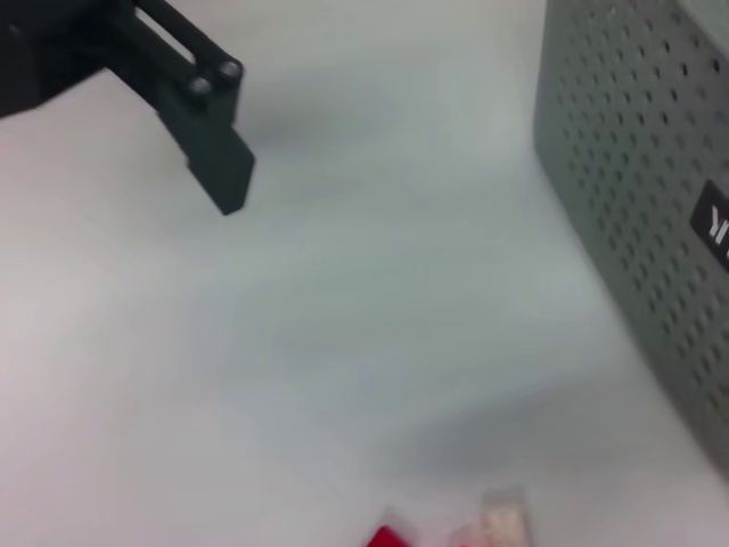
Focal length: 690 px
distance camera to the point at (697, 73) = 186mm.
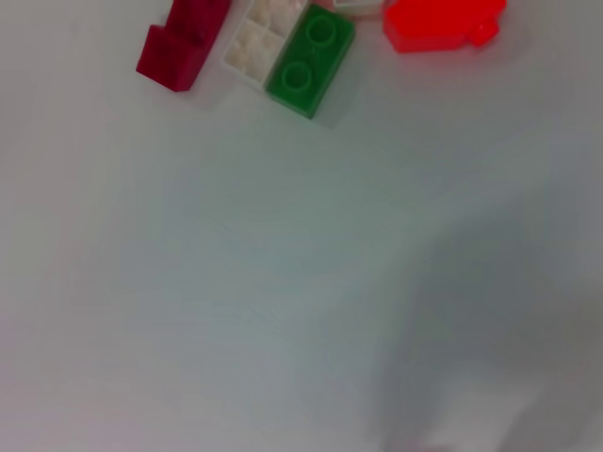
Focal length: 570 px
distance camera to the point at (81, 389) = 194mm.
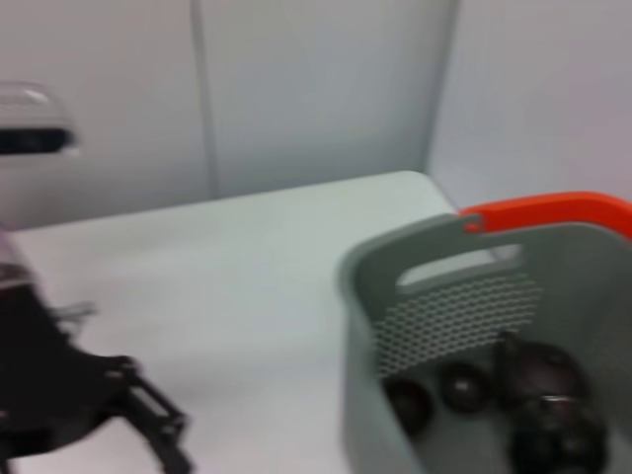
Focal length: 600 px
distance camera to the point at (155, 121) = 690mm.
